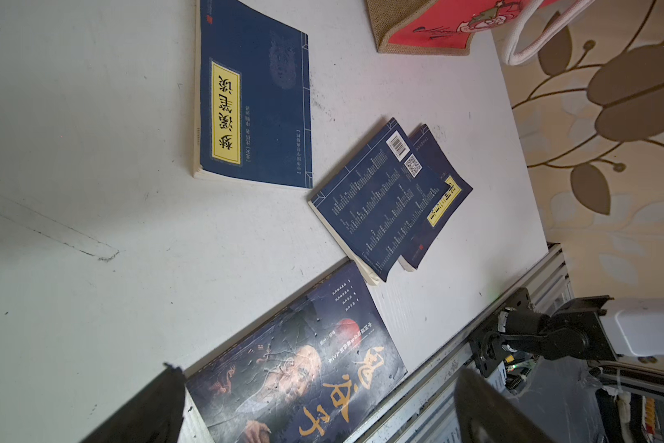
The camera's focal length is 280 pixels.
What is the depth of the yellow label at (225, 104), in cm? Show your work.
Actual size ≈ 9.3 cm
Opposite edges: (225, 68), (226, 161)
Size in pixels = √((226 - 225)² + (161 - 68)²) = 93 px
Depth = focal length · actual size / size in pixels = 280 · 9.3 / 93 = 28.0 cm
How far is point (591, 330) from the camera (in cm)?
36.8
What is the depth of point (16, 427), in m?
0.194
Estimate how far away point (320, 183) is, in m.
0.342
